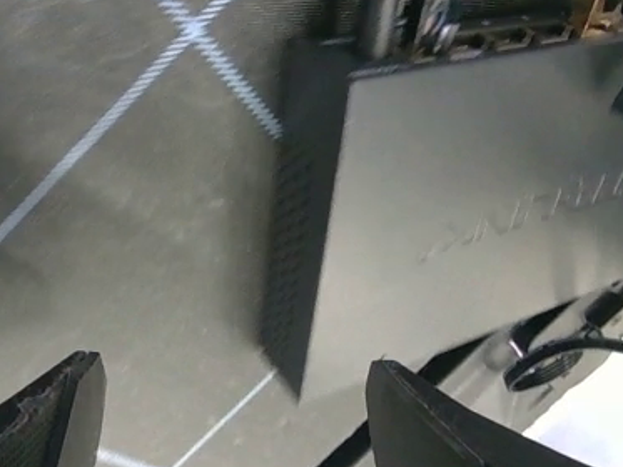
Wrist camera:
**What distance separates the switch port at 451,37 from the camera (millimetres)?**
155

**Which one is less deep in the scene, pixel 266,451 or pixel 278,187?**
pixel 278,187

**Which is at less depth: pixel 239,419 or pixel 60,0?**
pixel 60,0

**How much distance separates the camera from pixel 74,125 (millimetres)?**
133

